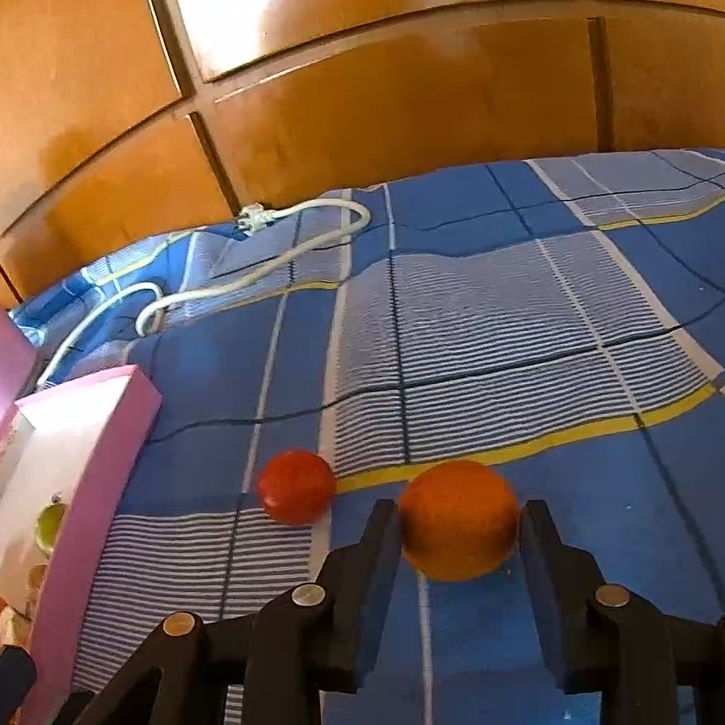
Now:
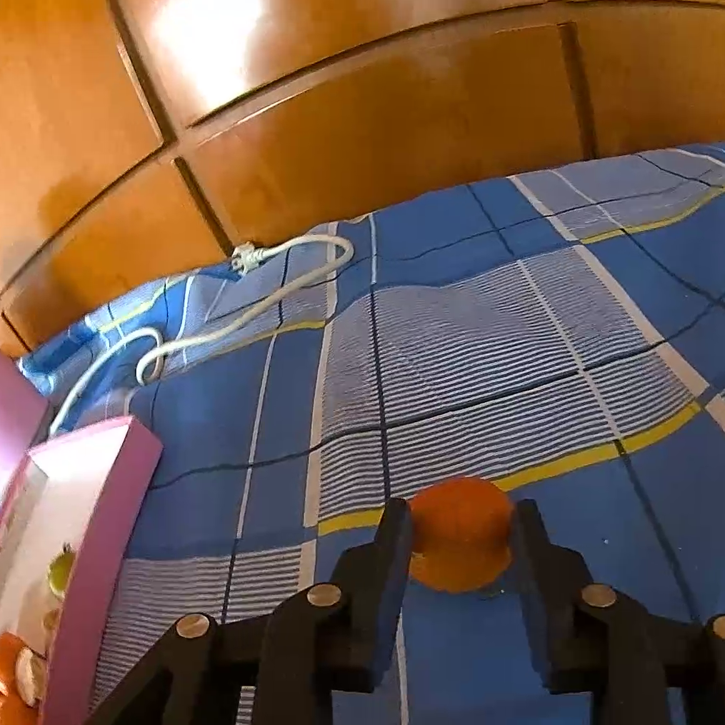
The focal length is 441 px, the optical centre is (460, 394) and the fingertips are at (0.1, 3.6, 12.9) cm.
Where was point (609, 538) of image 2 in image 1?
[631, 504]
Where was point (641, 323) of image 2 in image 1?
[658, 309]
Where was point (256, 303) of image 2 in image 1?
[265, 262]
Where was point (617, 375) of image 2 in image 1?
[635, 354]
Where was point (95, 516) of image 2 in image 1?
[88, 469]
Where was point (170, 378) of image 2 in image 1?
[171, 331]
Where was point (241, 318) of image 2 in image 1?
[249, 275]
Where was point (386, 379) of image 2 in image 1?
[404, 341]
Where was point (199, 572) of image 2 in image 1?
[200, 528]
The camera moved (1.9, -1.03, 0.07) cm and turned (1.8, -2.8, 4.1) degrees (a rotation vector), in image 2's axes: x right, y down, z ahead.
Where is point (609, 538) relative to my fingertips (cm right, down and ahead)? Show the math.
Same point in image 1: (631, 504)
Lens distortion: significant, but it mostly cancels in the depth
Corrected for the turn = (631, 504) rotated by (-1.8, 2.8, -4.1) degrees = (666, 508)
Parallax in x = 666 - 609 = 57 px
Pixels from centre = 666 - 460 = 206 px
Depth = (focal length × move right - pixels from centre × move ahead) / parallax = (441 × 1.9 - 206 × 0.07) / 57 = (837.9 - 14.42) / 57 = 823.48 / 57 = 14.4 cm
Right of the camera ≈ 5.3 cm
Down from the camera ≈ 5.2 cm
From the fingertips = (right, down, depth) - fingertips = (5.3, 5.2, 14.4) - (0.1, 3.6, 12.9) = (5.2, 1.6, 1.5) cm
Between the fingers? no
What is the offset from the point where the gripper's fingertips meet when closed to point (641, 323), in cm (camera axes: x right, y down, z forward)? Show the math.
Same point in image 1: (658, 309)
Lens distortion: too large to triangulate
Estimated depth ≈ 20.7 cm
Right of the camera ≈ 9.1 cm
Down from the camera ≈ -3.5 cm
From the fingertips = (right, down, depth) - fingertips = (9.1, -3.5, 20.7) - (0.1, 3.6, 12.9) = (9.0, -7.1, 7.8) cm
Between the fingers? no
